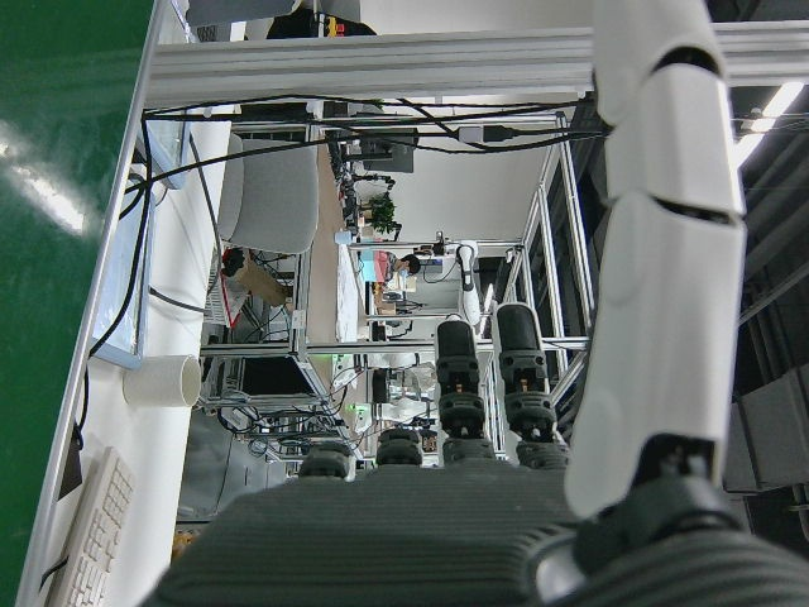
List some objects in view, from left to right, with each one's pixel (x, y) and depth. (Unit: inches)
white keyboard: [92, 543]; 31.0 in
white paper roll: [175, 381]; 36.8 in
gray office chair: [269, 201]; 75.2 in

